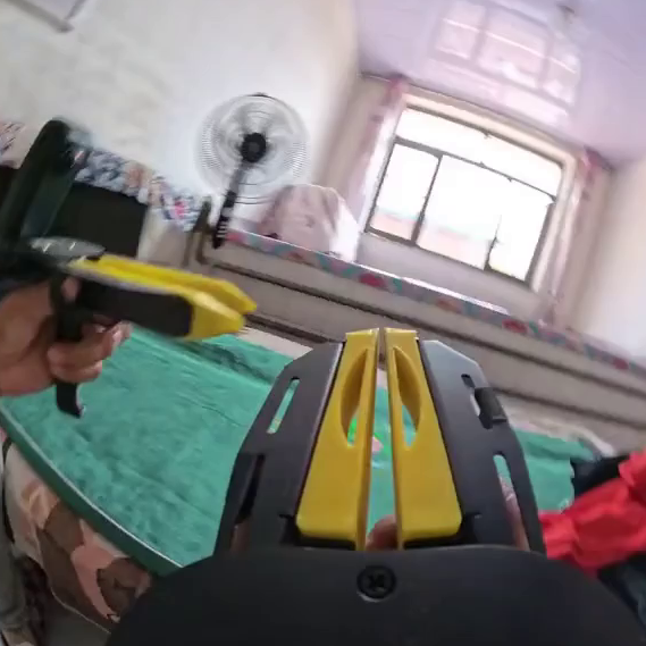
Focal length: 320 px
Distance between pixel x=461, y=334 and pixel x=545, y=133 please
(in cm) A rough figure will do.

495

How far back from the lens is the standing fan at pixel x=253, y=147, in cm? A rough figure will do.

194

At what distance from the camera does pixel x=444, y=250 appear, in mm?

5145

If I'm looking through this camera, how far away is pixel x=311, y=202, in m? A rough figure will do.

4.06

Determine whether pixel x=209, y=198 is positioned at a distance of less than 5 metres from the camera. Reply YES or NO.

YES

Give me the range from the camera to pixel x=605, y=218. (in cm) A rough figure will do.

404

